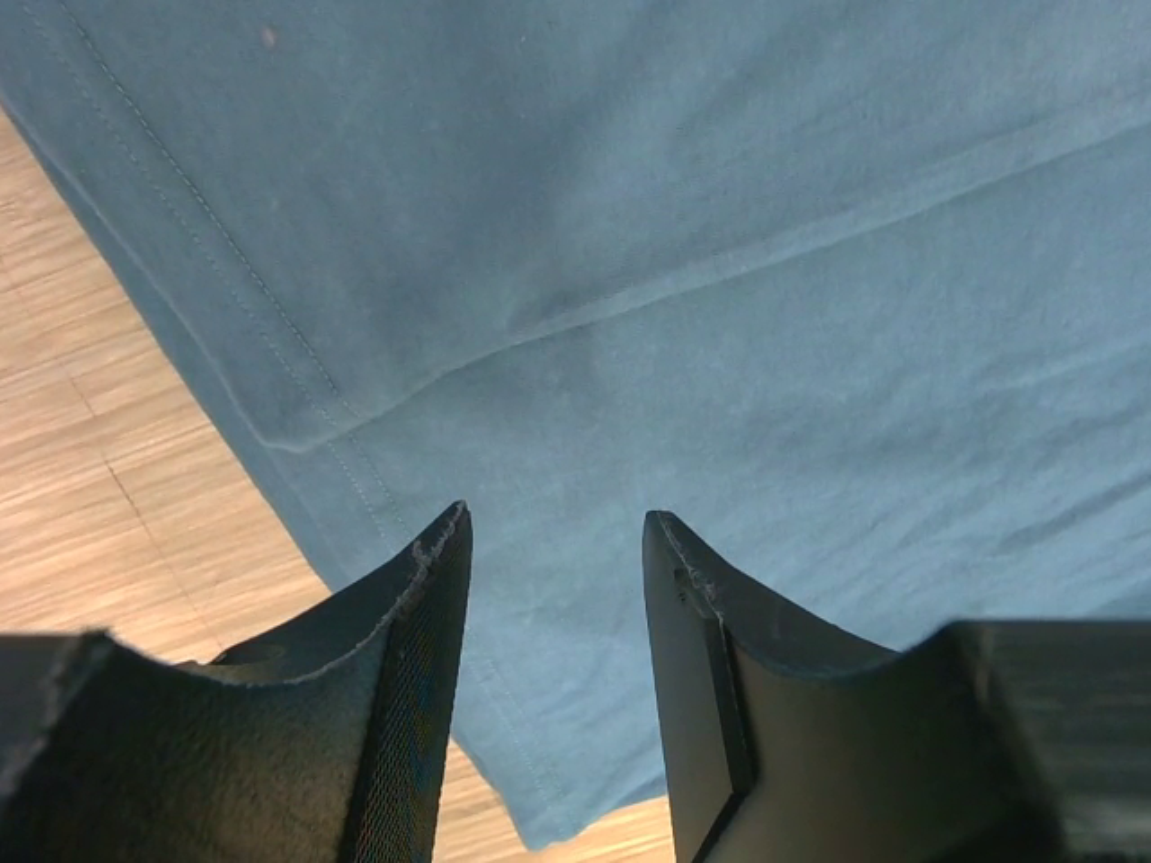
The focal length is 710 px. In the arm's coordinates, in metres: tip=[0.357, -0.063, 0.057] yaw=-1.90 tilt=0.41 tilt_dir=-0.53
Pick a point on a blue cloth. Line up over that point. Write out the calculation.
Blue cloth: pixel (785, 274)
Where the gripper would land: (548, 425)
Error right in the image ≈ 0.059 m
Error up in the image ≈ 0.040 m
Image right, in the arm's axes = (cos(yaw), sin(yaw)) = (cos(-1.90), sin(-1.90)) = (-0.323, -0.946)
Image up, in the arm's axes = (-sin(yaw), cos(yaw)) = (0.946, -0.323)
Move = error right × image right + error up × image up = 0.059 × (-0.323, -0.946) + 0.040 × (0.946, -0.323) = (0.019, -0.069) m
Target = tip + move = (0.357, -0.063) + (0.019, -0.069) = (0.376, -0.132) m
Length of the move = √(0.019² + (-0.069)²) = 0.072 m
Lined up before moving (within 0.02 m)? 0.072 ≥ 0.02, so no
